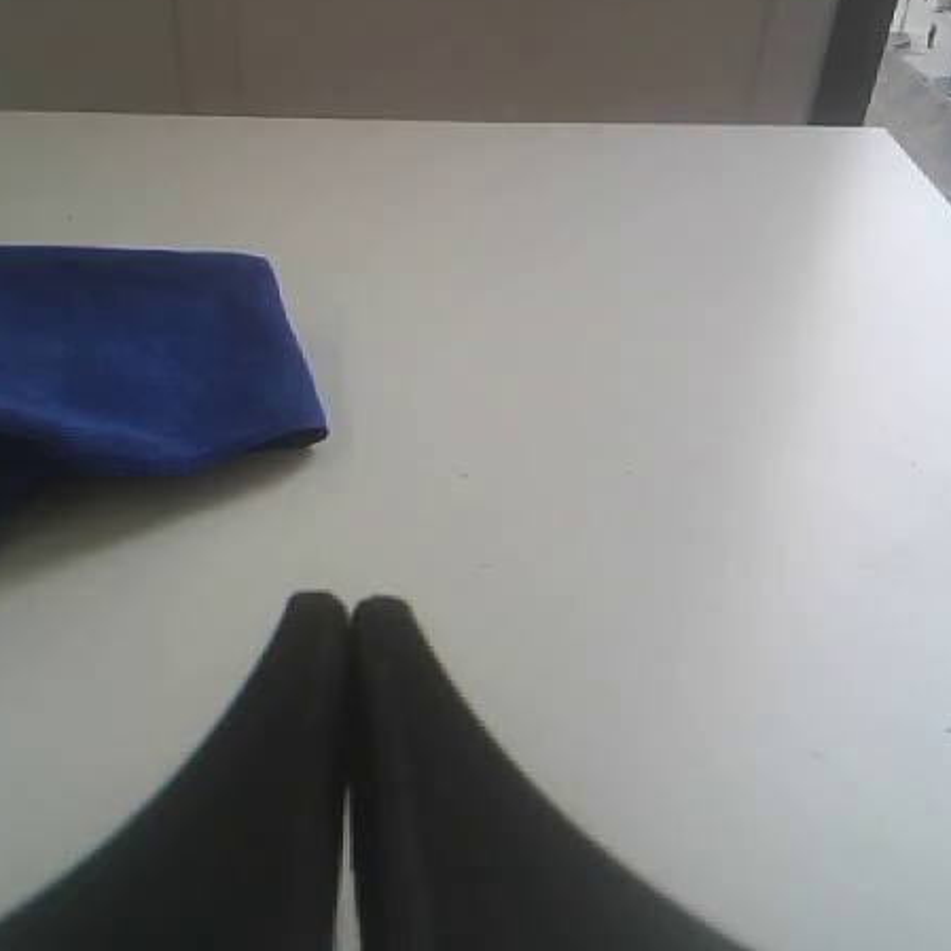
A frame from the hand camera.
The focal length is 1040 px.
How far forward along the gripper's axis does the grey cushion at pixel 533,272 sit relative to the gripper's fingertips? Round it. I can't tell, because I don't see any grey cushion.
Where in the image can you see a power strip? This photo doesn't show any power strip.
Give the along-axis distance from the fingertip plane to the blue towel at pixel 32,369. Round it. About 10 inches.
